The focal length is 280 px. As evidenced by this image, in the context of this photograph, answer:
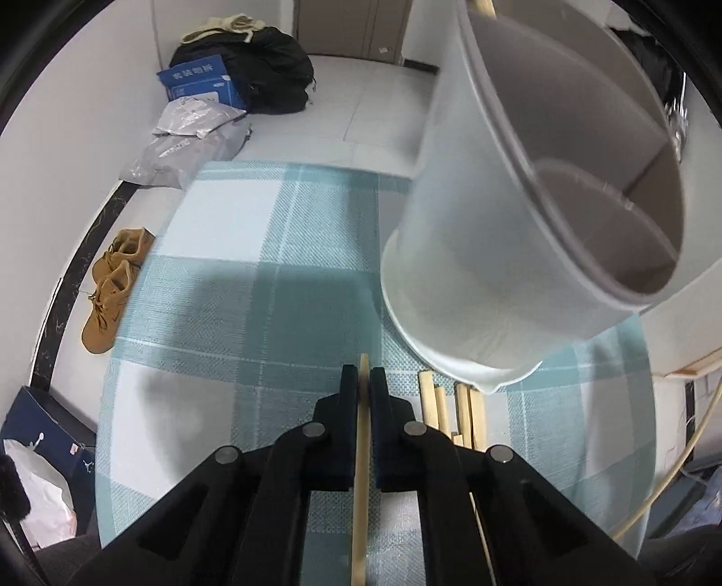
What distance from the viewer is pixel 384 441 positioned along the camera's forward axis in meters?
0.075

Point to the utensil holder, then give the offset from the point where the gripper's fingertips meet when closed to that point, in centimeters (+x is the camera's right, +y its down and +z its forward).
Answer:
(474, 253), offset (3.3, -5.1, -5.6)

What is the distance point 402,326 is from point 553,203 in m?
0.098

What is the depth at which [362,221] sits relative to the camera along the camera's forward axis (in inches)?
6.97

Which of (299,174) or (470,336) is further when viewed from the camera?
(299,174)

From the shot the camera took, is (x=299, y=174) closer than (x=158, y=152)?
Yes

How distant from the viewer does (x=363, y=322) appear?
14.6 centimetres

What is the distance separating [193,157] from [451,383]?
874 millimetres

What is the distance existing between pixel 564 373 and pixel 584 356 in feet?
0.102

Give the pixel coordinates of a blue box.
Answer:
(201,84)

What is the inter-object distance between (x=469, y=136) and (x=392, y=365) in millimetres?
110

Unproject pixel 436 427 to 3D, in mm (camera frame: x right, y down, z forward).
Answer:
(37, 59, 124)

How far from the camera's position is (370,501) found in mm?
106

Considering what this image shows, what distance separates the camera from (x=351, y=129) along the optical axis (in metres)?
0.949

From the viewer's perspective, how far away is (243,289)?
5.64 inches

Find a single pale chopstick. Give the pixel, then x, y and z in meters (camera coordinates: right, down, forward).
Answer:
(360, 496), at (0.000, 0.080, 0.099)

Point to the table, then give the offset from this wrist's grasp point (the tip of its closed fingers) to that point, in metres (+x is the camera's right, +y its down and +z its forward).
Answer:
(226, 253), offset (-0.080, -0.068, 0.021)

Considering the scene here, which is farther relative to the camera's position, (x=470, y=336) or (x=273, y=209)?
(x=273, y=209)

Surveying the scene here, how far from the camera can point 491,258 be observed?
70mm

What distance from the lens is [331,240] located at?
6.54 inches

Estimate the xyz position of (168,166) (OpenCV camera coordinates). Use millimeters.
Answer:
(-575, -424, 604)

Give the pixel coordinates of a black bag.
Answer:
(266, 72)
